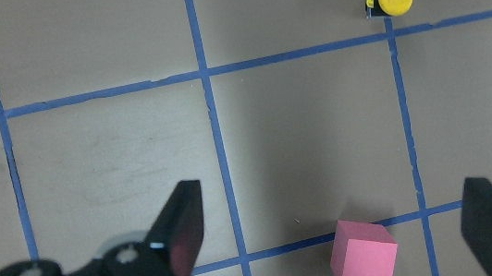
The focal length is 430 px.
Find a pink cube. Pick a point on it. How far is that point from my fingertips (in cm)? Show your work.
Where the fingertips would meet: pixel (330, 187), depth ≈ 15.9 cm
Pink cube: pixel (363, 252), depth ≈ 49.0 cm
Forward = object depth − fingertip depth = 49.0 − 15.9 = 33.1 cm
Right of the fingertips ≈ 6.1 cm
Down from the fingertips ≈ 15.4 cm
Straight-line distance = √(forward² + right² + down²) = √(33.1² + 6.1² + 15.4²) = 37.0 cm
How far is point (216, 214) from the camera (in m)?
0.53
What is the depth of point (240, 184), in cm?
53.0
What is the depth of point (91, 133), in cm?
50.6
